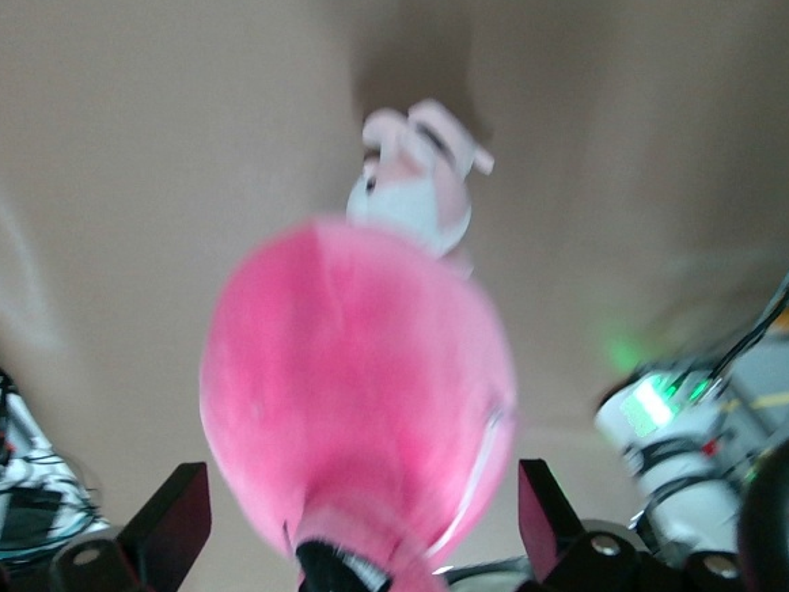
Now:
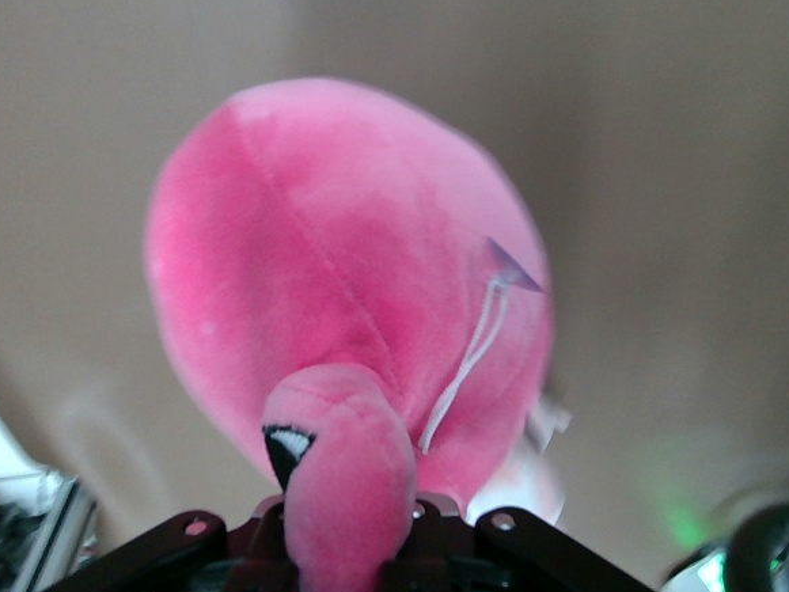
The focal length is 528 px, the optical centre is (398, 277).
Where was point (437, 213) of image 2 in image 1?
moved
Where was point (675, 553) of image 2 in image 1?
[610, 377]
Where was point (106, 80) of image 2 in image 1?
out of view
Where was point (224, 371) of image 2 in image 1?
moved
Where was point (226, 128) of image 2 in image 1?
moved
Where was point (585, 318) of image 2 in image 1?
[507, 15]
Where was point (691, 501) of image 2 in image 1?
[628, 308]
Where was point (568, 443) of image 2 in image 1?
[491, 208]
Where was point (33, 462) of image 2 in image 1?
out of view
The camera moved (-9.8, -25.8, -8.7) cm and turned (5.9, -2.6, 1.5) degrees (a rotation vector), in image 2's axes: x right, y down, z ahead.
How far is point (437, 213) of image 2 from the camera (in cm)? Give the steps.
In image 1: it moved, so can't triangulate
Depth ≈ 15.5 cm
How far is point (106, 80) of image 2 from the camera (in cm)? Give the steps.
In image 1: out of view, so can't triangulate
Depth ≈ 41.8 cm
